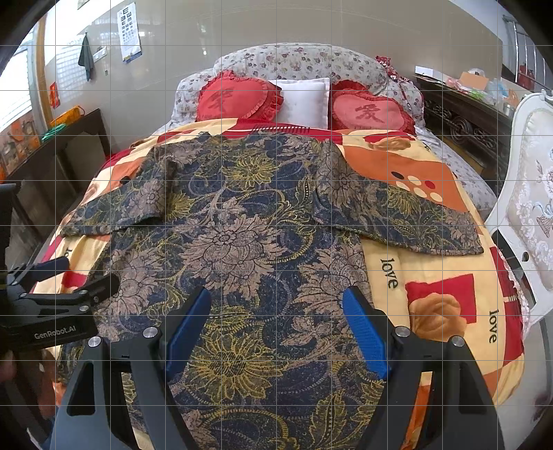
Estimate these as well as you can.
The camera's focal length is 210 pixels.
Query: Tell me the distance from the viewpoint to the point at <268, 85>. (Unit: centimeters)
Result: Around 70 cm.
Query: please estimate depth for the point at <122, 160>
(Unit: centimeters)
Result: Around 48 cm.
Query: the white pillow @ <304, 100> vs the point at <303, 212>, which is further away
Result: The white pillow @ <304, 100>.
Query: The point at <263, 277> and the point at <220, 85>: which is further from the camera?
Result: The point at <220, 85>.
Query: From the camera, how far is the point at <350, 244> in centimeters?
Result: Around 28 cm.
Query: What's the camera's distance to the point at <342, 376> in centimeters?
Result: Around 17 cm.
